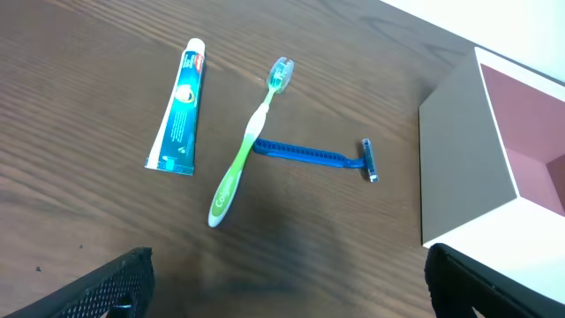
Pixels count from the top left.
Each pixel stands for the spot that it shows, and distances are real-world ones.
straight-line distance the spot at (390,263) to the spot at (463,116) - 15 centimeters
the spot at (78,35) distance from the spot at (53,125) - 11 centimeters
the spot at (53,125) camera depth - 21 centimeters
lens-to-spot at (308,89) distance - 32 centimeters
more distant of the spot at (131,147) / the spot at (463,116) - The spot at (463,116)
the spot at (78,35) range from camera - 27 centimeters
